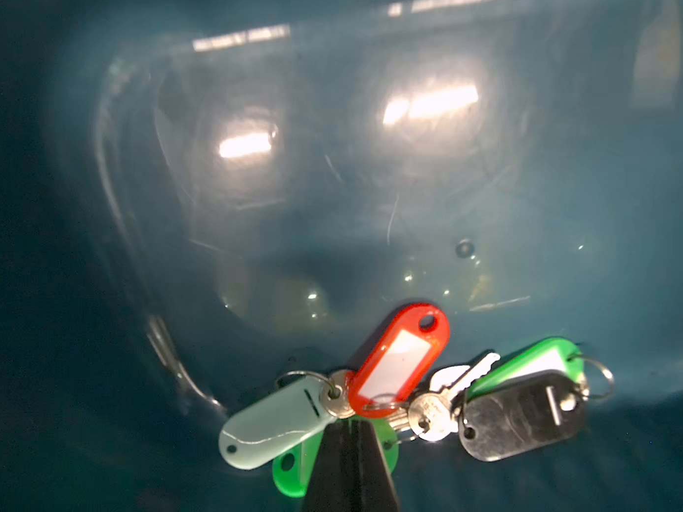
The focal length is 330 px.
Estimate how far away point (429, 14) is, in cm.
8.5
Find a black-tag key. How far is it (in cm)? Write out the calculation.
Position in the image: (531, 414)
Opposite edges: (459, 434), (583, 396)
Span in pixels = sqrt((583 - 459)**2 + (434 - 396)**2) = 130 px
Physical span ~ 4.8 cm
Distance from the camera = focal length * physical span / span in pixels = 330 * 4.8 / 130 = 12.2 cm
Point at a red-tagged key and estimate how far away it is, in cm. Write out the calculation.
Position in the image: (415, 337)
Opposite edges: (375, 346), (421, 378)
Span in pixels = sqrt((421 - 375)**2 + (378 - 346)**2) = 56 px
Physical span ~ 2.1 cm
Distance from the camera = focal length * physical span / span in pixels = 330 * 2.1 / 56 = 12.4 cm
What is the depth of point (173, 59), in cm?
8.1
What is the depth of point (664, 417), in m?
0.125
